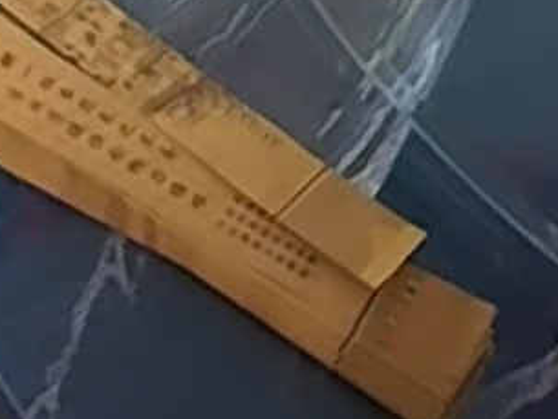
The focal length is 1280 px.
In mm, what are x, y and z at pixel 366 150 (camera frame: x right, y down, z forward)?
(32, -21, 464)

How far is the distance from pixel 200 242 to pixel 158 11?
0.102 metres

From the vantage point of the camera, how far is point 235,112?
0.467 m

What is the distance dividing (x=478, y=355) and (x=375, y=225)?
0.057m

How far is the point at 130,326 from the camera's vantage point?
448 millimetres

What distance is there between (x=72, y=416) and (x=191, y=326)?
51 millimetres

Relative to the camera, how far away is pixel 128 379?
444 mm

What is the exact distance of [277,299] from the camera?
0.440 meters

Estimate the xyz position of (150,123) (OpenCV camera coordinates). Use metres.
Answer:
(-0.046, -0.031, 0.462)

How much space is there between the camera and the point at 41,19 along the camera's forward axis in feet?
1.575

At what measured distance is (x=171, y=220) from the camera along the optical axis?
449 mm

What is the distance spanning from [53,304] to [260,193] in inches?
3.26

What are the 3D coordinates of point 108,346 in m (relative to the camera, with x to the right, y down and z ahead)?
(-0.059, 0.048, 0.446)

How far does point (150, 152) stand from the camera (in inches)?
18.01

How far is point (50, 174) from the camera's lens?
1.514 ft

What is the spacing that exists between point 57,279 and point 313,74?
121mm

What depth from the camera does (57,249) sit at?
458mm

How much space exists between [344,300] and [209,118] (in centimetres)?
8.5
